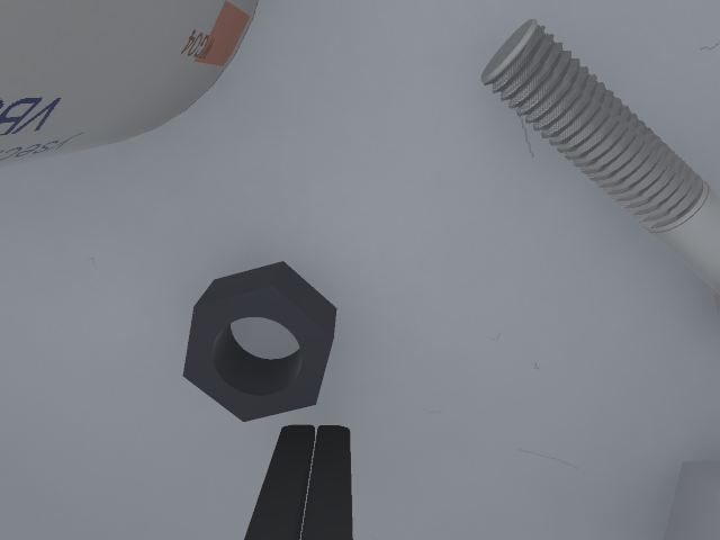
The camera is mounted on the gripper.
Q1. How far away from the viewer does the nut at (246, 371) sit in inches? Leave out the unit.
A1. 4.0

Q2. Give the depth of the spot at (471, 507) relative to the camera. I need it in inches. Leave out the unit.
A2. 4.8

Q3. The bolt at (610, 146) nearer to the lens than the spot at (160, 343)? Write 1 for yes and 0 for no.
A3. 1

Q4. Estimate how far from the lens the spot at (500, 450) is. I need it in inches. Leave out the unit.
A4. 4.6

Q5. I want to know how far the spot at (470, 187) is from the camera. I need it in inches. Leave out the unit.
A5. 3.8

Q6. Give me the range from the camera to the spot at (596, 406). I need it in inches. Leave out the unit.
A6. 4.4

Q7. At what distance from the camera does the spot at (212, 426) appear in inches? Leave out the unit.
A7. 4.5

